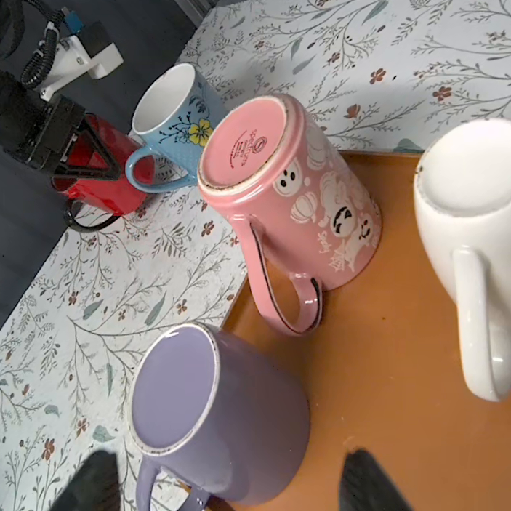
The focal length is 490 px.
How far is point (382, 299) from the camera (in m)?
0.33
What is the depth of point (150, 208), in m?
0.58
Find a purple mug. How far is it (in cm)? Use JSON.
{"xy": [219, 408], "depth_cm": 26.3}
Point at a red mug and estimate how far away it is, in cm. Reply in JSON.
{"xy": [112, 196], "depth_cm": 53.2}
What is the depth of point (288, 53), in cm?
57.3
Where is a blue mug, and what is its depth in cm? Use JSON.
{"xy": [179, 111], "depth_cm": 43.8}
